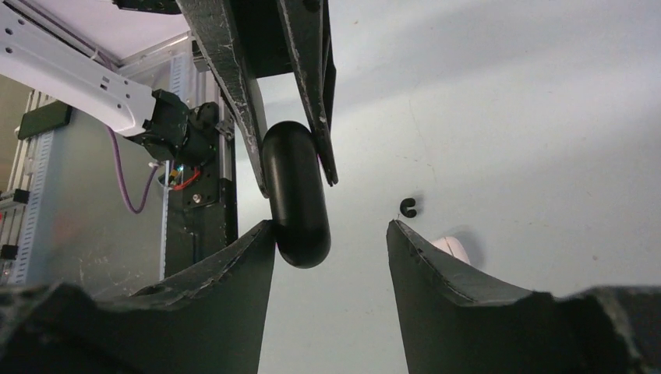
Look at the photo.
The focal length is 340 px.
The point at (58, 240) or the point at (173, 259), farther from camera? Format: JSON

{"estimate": "point at (58, 240)"}

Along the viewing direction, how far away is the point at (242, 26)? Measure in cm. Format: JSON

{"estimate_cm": 17.0}

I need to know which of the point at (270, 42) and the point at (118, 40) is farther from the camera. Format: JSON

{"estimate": "point at (118, 40)"}

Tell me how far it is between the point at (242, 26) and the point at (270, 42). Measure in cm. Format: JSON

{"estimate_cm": 1.7}

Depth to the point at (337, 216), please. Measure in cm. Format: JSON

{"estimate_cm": 48.5}

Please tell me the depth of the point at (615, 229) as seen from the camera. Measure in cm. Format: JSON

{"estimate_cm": 37.3}

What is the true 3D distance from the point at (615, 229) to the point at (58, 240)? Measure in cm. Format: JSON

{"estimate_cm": 91.3}

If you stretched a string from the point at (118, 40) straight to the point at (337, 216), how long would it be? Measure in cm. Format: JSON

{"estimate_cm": 64.4}

